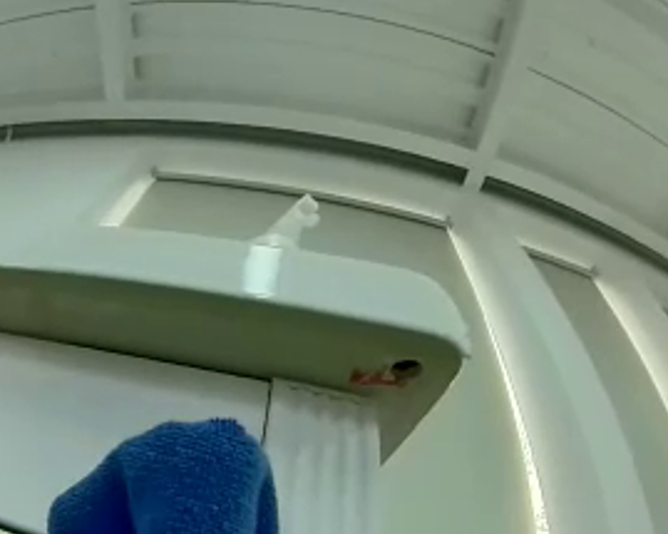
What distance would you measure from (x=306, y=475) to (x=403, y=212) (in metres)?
2.070

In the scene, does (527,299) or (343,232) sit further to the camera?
(343,232)

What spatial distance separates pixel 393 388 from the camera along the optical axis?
0.561 ft

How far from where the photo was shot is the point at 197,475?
0.073 metres

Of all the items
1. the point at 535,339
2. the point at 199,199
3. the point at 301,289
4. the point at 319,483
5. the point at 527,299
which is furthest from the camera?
the point at 199,199

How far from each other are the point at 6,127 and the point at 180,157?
3.913 feet

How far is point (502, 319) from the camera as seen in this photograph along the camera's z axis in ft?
4.907

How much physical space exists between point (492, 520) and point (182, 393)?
104.8 centimetres

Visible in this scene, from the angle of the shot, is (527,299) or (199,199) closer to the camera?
(527,299)

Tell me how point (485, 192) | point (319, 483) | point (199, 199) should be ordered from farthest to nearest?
1. point (485, 192)
2. point (199, 199)
3. point (319, 483)

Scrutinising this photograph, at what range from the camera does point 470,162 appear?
2.176 m

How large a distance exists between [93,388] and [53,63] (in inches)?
100.60

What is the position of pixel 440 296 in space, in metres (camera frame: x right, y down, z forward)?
(0.050, 0.013, 0.186)

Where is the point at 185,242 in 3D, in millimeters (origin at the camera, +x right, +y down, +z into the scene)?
(-67, -14, 169)

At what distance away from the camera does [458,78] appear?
2111 millimetres

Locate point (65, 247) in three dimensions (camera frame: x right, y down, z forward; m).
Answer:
(-0.120, -0.017, 0.148)

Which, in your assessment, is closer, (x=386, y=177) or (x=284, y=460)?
(x=284, y=460)

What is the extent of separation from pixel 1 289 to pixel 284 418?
14.7cm

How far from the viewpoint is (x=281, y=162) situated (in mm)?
2012

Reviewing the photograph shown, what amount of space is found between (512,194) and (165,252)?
251.7cm

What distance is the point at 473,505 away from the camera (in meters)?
0.875

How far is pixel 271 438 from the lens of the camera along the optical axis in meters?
0.139

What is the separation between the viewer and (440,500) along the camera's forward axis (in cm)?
85.5
